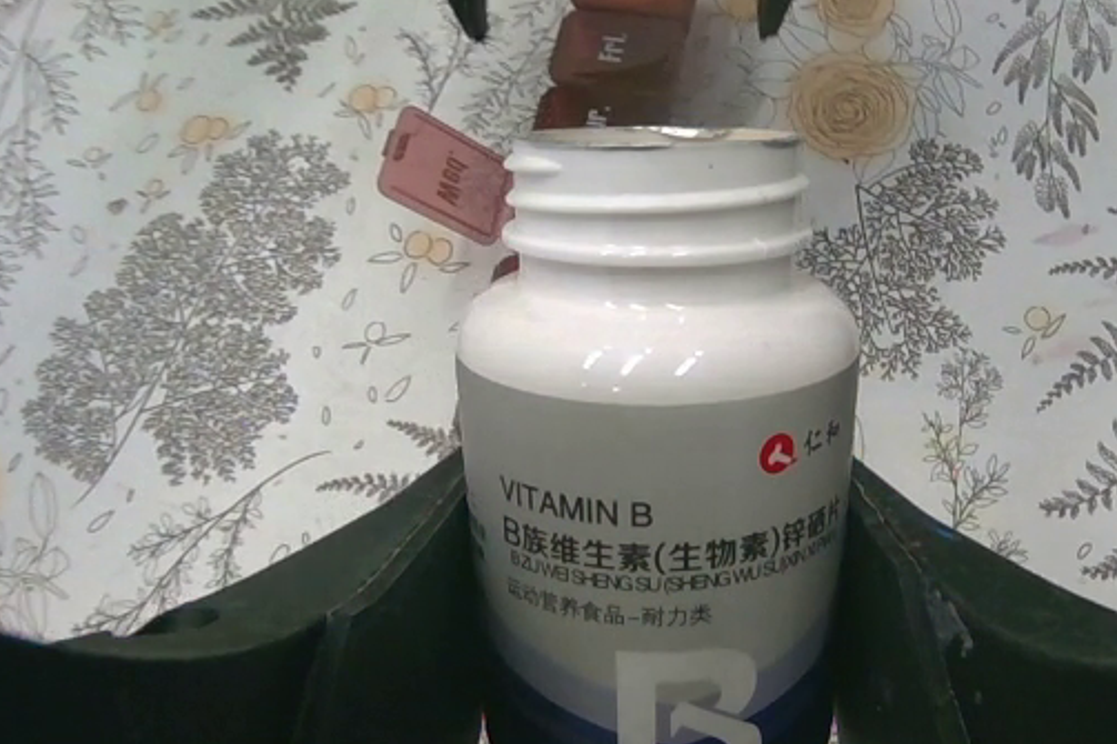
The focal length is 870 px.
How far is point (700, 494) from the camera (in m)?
0.091
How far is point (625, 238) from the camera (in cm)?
9.0
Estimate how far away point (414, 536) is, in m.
0.100
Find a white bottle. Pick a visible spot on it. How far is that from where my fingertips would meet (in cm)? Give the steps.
Where the fingertips would meet: pixel (660, 460), depth: about 14.9 cm
White bottle: pixel (658, 378), depth: about 8.8 cm
Forward = object depth - fingertip depth = 8.8 - 14.9 = -6.1 cm
Right of the fingertips: about 0.0 cm
Down from the fingertips: about -1.6 cm
Distance = sqrt(forward^2 + right^2 + down^2) = sqrt((-6.1)^2 + 0.0^2 + (-1.6)^2) = 6.3 cm
